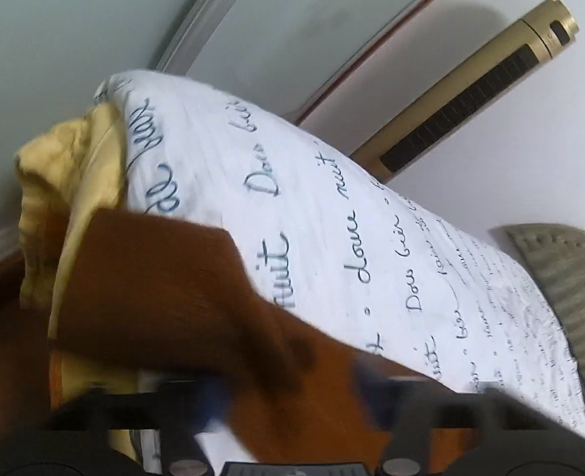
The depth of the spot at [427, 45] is 95.7 centimetres.
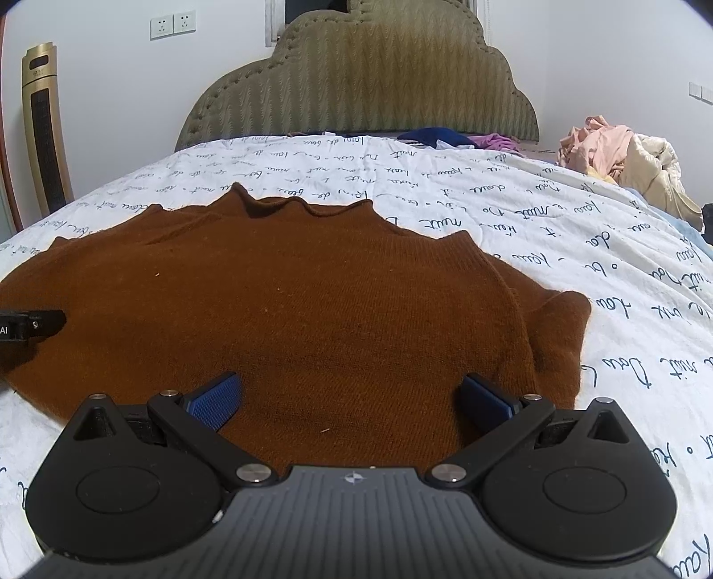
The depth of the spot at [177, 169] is 47.8 centimetres.
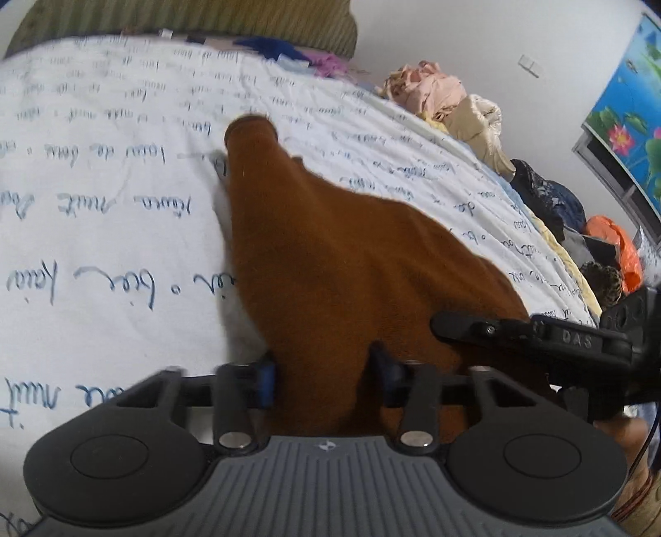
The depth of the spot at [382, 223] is 24.5 centimetres.
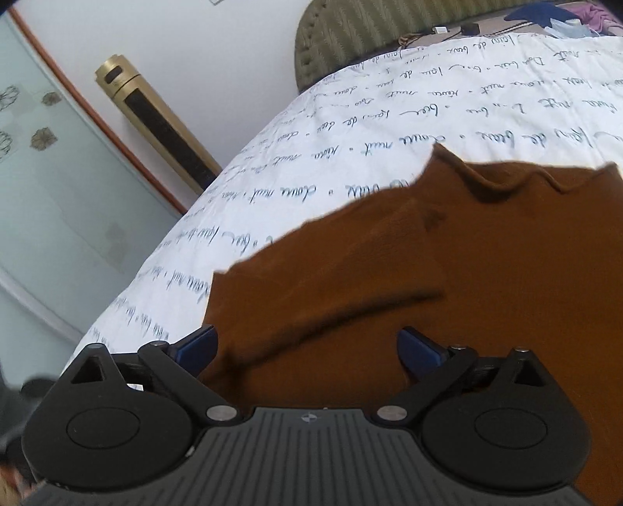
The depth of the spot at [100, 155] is 89.3 centimetres.
